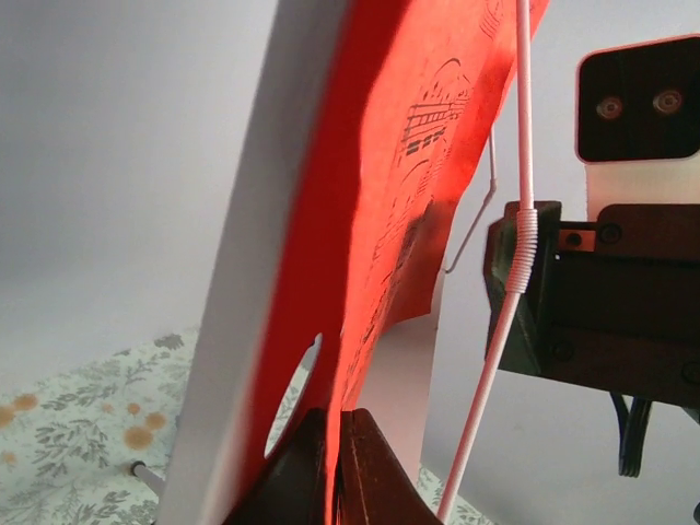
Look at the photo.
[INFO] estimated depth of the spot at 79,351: 70.5 centimeters
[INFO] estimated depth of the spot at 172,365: 81.5 centimeters
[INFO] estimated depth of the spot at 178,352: 85.0 centimeters
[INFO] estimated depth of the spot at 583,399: 79.7 centimeters
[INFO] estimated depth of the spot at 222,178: 75.0 centimeters
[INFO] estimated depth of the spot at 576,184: 73.9 centimeters
